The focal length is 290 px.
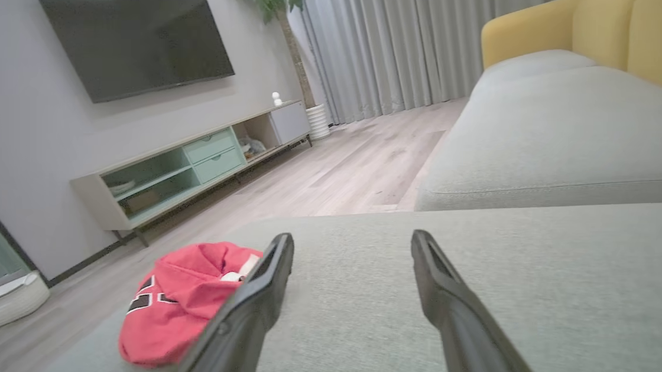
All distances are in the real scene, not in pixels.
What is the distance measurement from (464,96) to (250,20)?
7.967 ft

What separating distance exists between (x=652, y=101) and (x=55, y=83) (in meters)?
2.686

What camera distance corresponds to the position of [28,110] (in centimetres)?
172.3

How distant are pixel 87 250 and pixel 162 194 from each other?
586mm

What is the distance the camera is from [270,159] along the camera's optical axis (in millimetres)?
3344

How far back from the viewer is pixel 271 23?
3423 mm

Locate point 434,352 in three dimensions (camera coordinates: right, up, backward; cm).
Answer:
(7.3, -11.7, -18.9)

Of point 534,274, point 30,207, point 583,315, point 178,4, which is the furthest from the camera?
point 178,4

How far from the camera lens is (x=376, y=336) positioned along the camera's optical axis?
21.8cm

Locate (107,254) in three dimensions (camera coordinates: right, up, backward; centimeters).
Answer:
(-149.2, -45.6, -196.1)

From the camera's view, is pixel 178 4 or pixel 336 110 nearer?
pixel 178 4

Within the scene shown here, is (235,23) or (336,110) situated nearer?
(235,23)

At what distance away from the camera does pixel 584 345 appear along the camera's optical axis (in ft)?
0.519

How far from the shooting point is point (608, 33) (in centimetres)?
120.0

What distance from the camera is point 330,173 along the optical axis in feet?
6.891

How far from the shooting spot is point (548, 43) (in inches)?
83.49

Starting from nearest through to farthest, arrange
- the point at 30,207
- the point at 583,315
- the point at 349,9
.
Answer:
the point at 583,315 → the point at 30,207 → the point at 349,9

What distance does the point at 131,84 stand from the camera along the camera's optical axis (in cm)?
211.2

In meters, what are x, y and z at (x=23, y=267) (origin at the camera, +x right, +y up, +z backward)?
(-1.722, -0.450, -1.610)

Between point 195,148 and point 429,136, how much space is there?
171.7 cm

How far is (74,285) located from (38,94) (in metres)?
1.125

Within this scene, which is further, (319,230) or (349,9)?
(349,9)

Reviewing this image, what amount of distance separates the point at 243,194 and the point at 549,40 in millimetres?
2537
